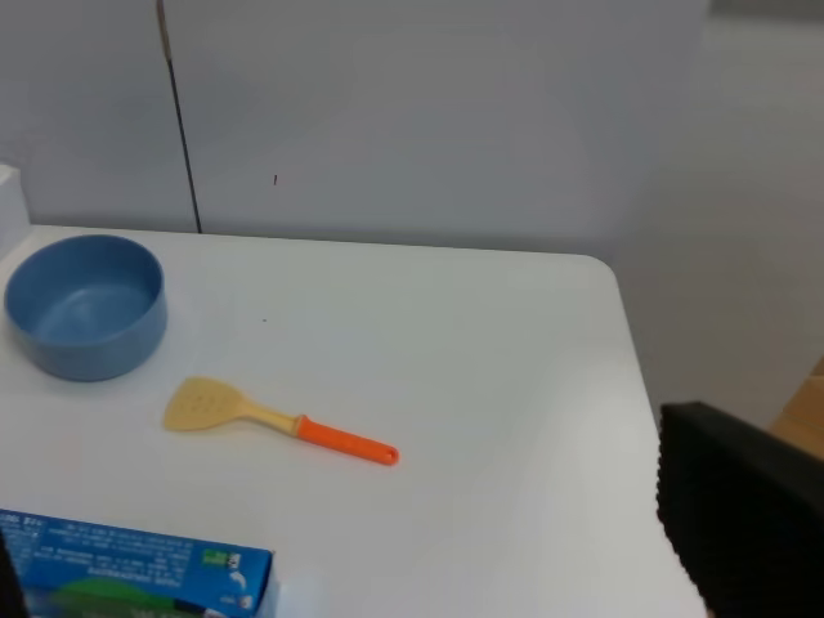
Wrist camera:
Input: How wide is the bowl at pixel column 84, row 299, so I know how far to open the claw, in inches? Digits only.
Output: 4.7
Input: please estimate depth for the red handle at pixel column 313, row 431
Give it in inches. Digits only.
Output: 23.2
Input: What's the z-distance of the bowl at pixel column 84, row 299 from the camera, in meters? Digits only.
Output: 0.668
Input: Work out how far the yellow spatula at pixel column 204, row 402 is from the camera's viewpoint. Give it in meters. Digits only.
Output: 0.604
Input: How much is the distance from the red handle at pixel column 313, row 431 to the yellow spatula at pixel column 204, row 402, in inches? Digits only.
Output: 3.5
